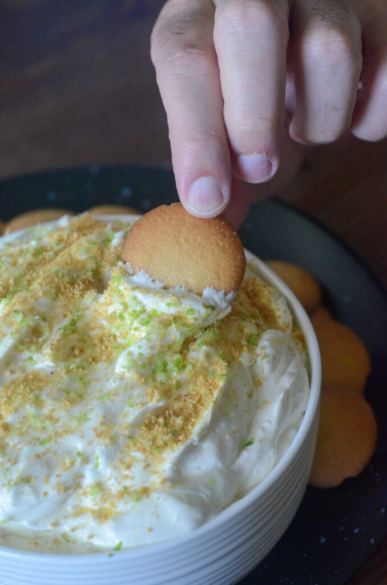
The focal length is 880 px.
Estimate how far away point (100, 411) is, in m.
0.26
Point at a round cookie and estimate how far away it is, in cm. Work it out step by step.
Position in the image: (186, 249)
Edge pixels: (128, 233), (245, 266)
Span in pixels = sqrt((245 - 128)**2 + (266 - 233)**2) = 122 px
Actual span ~ 3.9 cm
Distance = focal length * actual span / span in pixels = 880 * 3.9 / 122 = 28.1 cm
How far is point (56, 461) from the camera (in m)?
0.25
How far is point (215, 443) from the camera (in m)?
0.26
